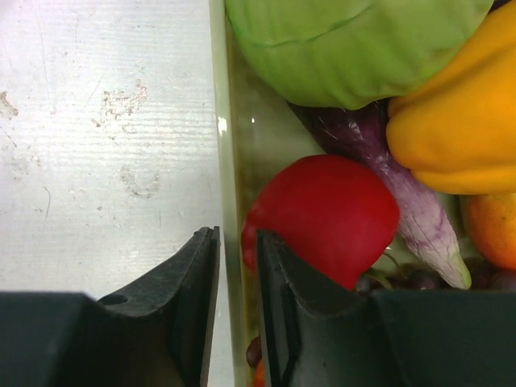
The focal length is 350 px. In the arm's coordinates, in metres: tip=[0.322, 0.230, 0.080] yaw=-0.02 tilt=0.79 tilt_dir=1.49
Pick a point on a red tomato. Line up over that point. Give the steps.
Red tomato: at (325, 203)
Going straight down, the gripper lands at: (230, 212)
Error right in the image ~ 0.038 m
Error up in the image ~ 0.014 m
Image right, in the arm's axes = (cos(yaw), sin(yaw)) = (cos(-0.02), sin(-0.02)) = (1.000, -0.020)
Image up, in the arm's axes = (-sin(yaw), cos(yaw)) = (0.020, 1.000)
Move = error right * image right + error up * image up = 0.038 * (1.000, -0.020) + 0.014 * (0.020, 1.000) = (0.038, 0.013) m
Target = tip + move = (0.322, 0.230) + (0.038, 0.013) = (0.360, 0.243) m
Distance to move = sqrt(0.038**2 + 0.013**2) = 0.040 m
Lined up before the move (within 0.02 m)? 0.040 >= 0.02, so no
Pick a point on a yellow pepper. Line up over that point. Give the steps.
Yellow pepper: at (486, 132)
Going straight down, the gripper lands at: (230, 212)
Error right in the image ~ 0.091 m
Error up in the image ~ 0.042 m
Image right, in the arm's axes = (cos(yaw), sin(yaw)) = (cos(-0.02), sin(-0.02)) = (1.000, -0.020)
Image up, in the arm's axes = (-sin(yaw), cos(yaw)) = (0.020, 1.000)
Move = error right * image right + error up * image up = 0.091 * (1.000, -0.020) + 0.042 * (0.020, 1.000) = (0.092, 0.040) m
Target = tip + move = (0.322, 0.230) + (0.092, 0.040) = (0.414, 0.270) m
Distance to move = sqrt(0.092**2 + 0.040**2) = 0.100 m
Lined up before the move (within 0.02 m)? 0.100 >= 0.02, so no
